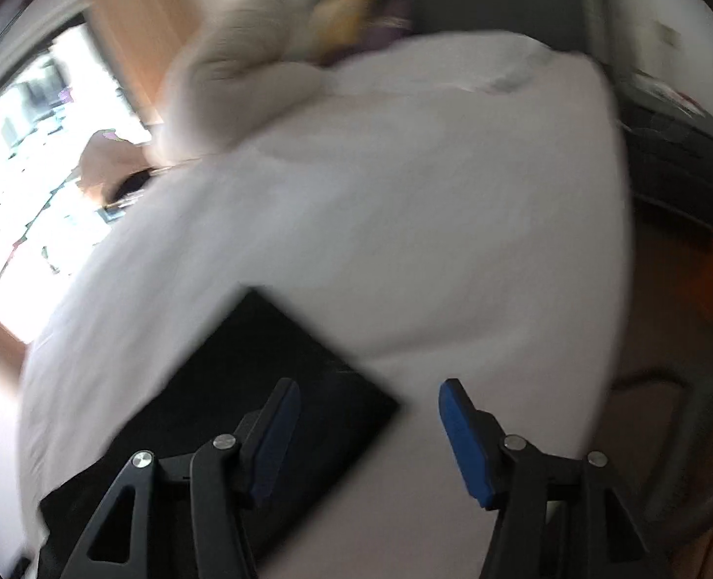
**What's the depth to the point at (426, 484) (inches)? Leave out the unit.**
5.5

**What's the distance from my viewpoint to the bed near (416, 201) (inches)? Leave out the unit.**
12.0

